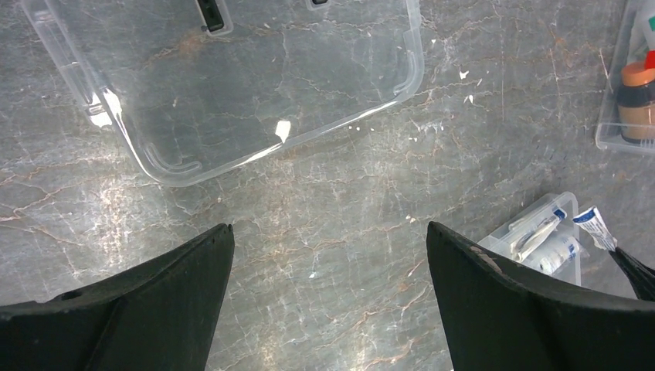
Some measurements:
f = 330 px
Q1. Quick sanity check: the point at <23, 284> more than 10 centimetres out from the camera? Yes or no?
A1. yes

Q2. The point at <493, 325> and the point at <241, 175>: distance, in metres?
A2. 0.196 metres

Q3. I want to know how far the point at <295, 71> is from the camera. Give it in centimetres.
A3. 24.0 centimetres

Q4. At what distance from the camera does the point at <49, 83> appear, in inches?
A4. 7.3 inches

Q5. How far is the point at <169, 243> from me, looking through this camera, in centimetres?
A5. 23.4 centimetres

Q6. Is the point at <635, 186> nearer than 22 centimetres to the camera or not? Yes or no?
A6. no

